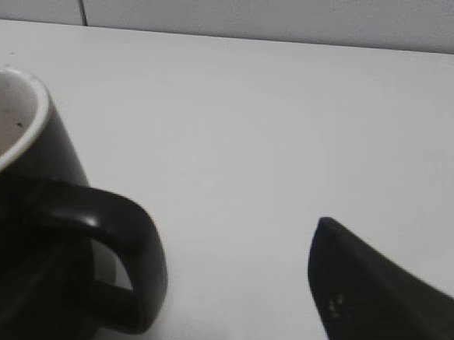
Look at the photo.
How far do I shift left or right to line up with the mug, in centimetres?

left 3.7

